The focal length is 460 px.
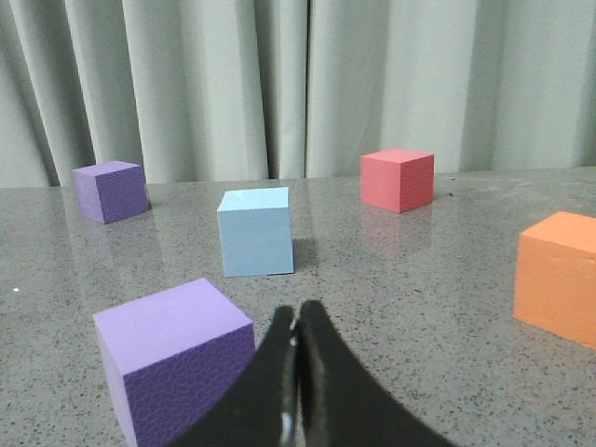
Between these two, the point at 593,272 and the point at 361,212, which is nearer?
the point at 593,272

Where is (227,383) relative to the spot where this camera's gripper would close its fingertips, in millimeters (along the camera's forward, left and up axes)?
(100, 35, -48)

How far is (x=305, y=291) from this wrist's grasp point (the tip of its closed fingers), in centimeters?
25.2

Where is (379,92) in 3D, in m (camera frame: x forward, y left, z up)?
(0.693, -0.127, 0.181)

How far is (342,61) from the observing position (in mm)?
658

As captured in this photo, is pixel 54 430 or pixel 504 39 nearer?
pixel 54 430

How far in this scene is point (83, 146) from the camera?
0.76 meters

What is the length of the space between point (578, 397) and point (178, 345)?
0.21m

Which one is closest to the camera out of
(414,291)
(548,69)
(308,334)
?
(308,334)

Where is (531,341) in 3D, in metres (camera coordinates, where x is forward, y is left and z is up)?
(0.289, -0.148, -0.080)

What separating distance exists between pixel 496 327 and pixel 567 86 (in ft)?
1.63

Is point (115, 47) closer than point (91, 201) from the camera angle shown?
No

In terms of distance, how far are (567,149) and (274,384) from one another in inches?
28.79

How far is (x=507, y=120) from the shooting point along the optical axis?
2.280 ft

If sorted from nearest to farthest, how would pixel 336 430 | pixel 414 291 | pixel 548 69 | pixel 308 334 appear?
1. pixel 336 430
2. pixel 308 334
3. pixel 414 291
4. pixel 548 69

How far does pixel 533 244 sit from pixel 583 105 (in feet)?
1.56

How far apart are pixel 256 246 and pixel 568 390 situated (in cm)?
23.9

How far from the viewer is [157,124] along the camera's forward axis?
705 mm

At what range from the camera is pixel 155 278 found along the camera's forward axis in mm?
406

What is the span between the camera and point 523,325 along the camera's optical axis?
30.5 cm

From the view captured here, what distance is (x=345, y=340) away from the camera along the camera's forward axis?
11.88 inches

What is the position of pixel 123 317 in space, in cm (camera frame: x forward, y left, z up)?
(22.9, 8.5, -5.2)

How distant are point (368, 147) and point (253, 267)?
1.265 feet

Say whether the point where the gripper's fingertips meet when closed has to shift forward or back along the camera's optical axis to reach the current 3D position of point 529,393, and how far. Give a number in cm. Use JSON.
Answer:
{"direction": "forward", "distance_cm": 13.0}

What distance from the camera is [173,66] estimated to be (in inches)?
27.43

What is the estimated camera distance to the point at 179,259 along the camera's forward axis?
0.44m

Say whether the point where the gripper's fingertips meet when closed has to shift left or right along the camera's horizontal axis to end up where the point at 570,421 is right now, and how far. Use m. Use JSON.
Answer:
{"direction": "right", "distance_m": 0.133}
